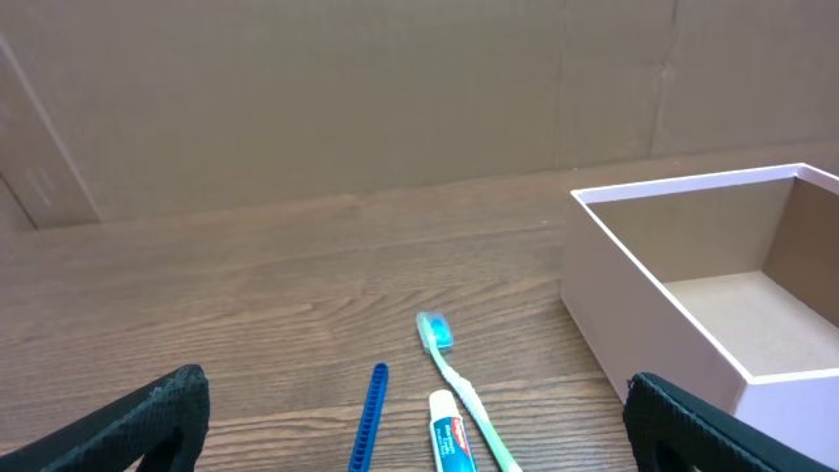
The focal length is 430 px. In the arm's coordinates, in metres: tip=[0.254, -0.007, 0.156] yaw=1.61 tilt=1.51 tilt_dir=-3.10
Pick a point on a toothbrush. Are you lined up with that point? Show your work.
Toothbrush: pixel (462, 391)
Where the gripper would land, going straight down: below the picture
Error right in the picture ≈ 0.016 m
Error up in the picture ≈ 0.130 m
Picture right, in the arm's axes = (cos(yaw), sin(yaw)) = (cos(1.61), sin(1.61)) = (-0.039, 0.999)
Picture up, in the arm's axes = (-sin(yaw), cos(yaw)) = (-0.999, -0.039)
Move = error right × picture right + error up × picture up = 0.016 × (-0.039, 0.999) + 0.130 × (-0.999, -0.039) = (-0.130, 0.011) m
New position = tip + move = (0.254, -0.007) + (-0.130, 0.011) = (0.124, 0.004) m
Distance to move = √((-0.130)² + 0.011²) = 0.130 m
Lined up (within 0.02 m)? 0.130 ≥ 0.02, so no
